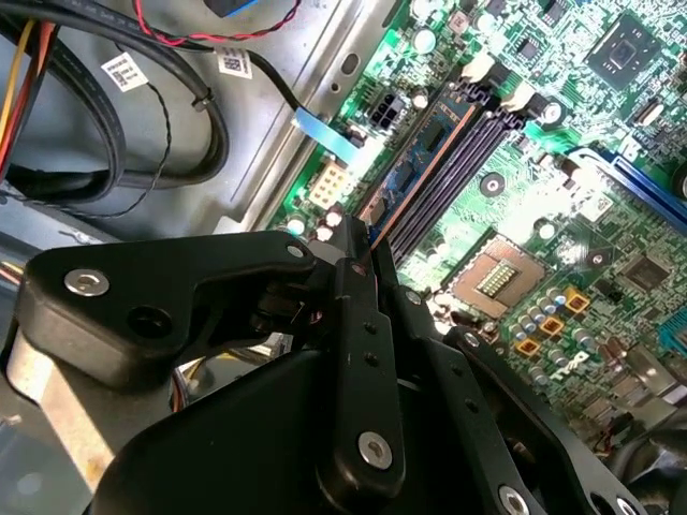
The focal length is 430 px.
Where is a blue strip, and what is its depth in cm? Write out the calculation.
Position in the image: (308, 123)
Opposite edges: (295, 114), (355, 157)
Span in the image = sqrt((355 - 295)**2 + (157 - 114)**2) = 74 px
True span ~ 3.0 cm
Distance from the camera = focal length * true span / span in the image = 430 * 3.0 / 74 = 17.4 cm
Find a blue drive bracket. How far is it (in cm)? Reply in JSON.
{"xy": [624, 172], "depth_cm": 19.0}
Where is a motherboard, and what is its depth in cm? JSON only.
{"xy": [513, 128], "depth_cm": 17.6}
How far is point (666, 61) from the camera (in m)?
0.177
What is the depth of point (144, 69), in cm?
18.4
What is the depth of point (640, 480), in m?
0.215
